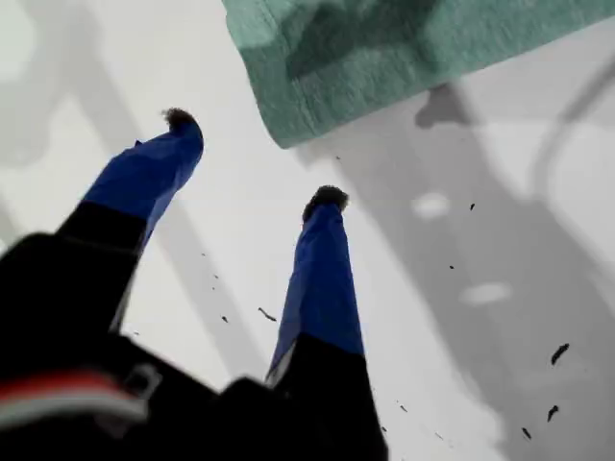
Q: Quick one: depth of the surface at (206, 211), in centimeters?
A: 23 cm
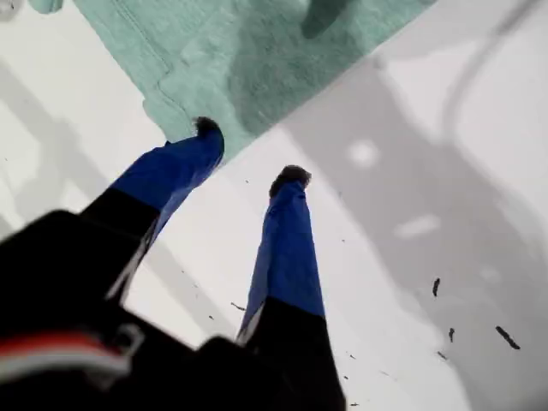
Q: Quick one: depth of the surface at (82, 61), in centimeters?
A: 24 cm
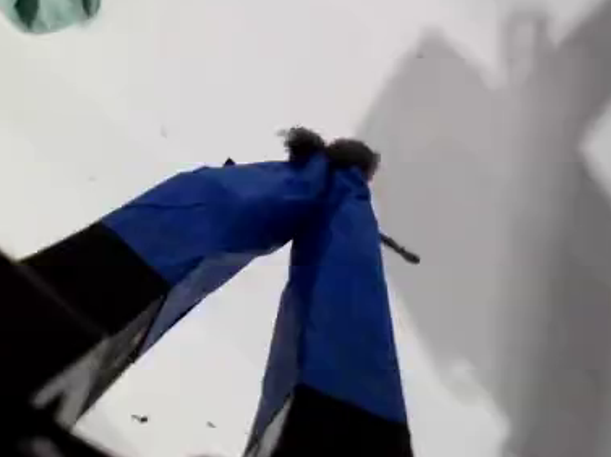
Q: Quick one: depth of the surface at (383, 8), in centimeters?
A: 21 cm
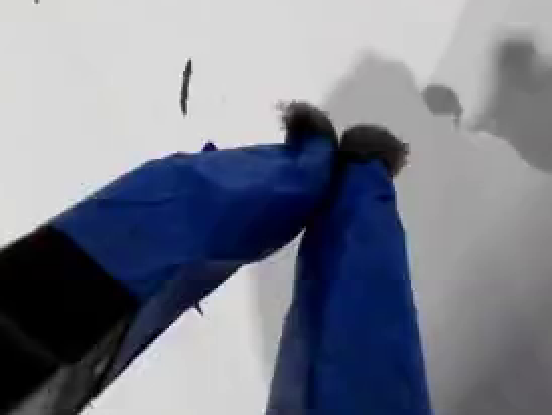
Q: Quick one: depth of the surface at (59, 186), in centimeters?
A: 23 cm
